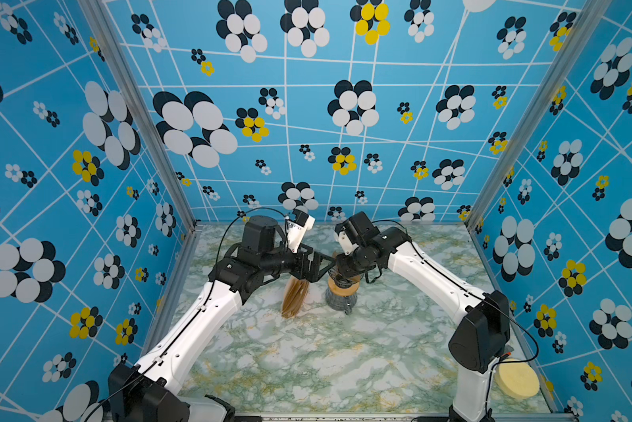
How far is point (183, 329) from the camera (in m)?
0.455
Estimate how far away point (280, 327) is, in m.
0.940
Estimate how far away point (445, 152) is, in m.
1.018
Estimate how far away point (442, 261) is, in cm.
110.7
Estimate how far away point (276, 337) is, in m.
0.925
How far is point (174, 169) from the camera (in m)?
1.071
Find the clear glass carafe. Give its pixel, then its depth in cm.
(346, 304), 90.1 cm
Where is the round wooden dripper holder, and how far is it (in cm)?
(343, 292), 90.1 cm
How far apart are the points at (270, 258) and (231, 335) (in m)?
0.437
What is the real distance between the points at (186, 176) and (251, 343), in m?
0.652
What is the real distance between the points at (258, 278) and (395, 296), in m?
0.604
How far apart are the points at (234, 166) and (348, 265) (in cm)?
58.5
